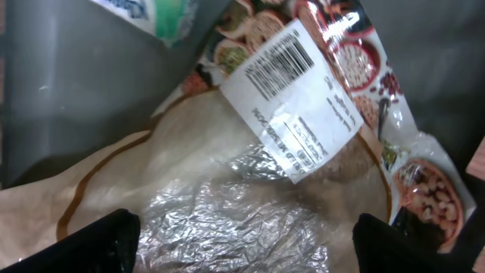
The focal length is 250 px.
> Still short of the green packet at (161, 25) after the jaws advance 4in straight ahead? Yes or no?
no
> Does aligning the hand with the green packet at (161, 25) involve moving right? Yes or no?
no
